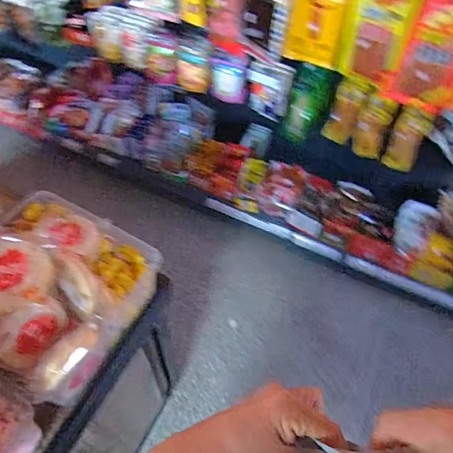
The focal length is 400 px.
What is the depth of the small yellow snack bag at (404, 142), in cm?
130.3
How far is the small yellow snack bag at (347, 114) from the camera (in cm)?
132.2
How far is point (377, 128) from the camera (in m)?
1.288
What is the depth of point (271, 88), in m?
1.322
